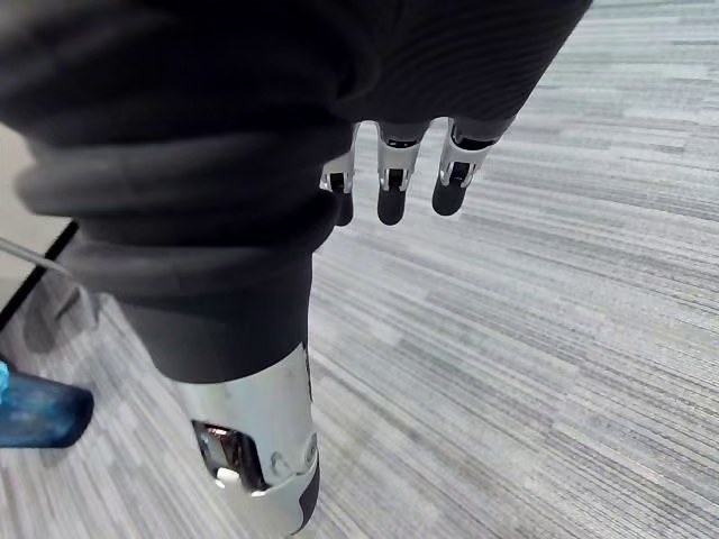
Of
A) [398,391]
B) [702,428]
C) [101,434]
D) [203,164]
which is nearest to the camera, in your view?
[203,164]

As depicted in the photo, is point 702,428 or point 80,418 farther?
point 80,418

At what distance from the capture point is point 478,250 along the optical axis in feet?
2.215

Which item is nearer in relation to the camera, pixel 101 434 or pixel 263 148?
pixel 263 148

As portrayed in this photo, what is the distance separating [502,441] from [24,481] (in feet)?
4.486

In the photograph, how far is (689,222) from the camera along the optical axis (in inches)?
21.32

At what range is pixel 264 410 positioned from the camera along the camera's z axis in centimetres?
6.3

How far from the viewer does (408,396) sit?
61.1 centimetres

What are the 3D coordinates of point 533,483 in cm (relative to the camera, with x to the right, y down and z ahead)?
(25.8, 28.6, 48.2)

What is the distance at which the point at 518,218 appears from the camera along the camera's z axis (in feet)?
2.193

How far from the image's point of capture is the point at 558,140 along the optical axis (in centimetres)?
69.9

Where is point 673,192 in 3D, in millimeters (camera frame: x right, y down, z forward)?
(547, -154, 570)

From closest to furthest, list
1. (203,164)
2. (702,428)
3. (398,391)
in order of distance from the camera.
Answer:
(203,164), (702,428), (398,391)

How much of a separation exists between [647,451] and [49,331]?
182.9 cm

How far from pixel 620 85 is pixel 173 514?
129.5 cm

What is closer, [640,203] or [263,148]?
[263,148]

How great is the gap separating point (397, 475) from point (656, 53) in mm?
979

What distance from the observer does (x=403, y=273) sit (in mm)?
727

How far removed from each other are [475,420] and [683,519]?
0.263m

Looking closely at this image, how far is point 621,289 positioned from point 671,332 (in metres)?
0.089

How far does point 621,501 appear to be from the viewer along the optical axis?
17.10 inches

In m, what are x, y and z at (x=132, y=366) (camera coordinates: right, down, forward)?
(-0.658, 0.251, 1.013)

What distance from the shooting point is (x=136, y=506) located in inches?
30.28
